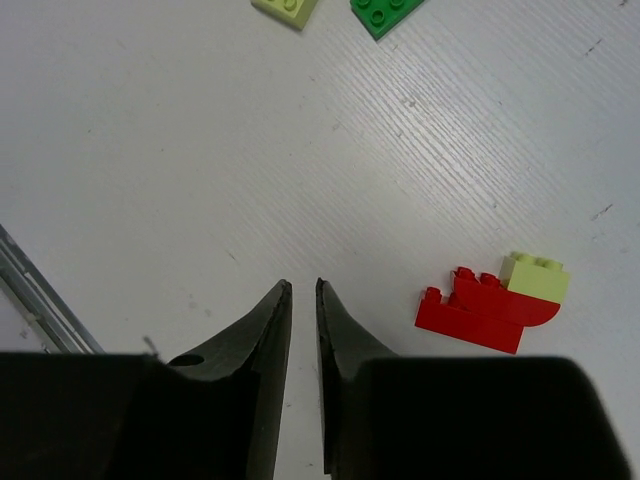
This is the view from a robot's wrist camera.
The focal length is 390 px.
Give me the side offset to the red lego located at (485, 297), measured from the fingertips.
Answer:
right: 10.9cm
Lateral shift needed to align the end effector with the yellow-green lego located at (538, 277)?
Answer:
right: 13.8cm
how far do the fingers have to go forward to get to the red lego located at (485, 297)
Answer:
about 4.8cm
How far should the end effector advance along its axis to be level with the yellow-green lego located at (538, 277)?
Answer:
about 5.3cm
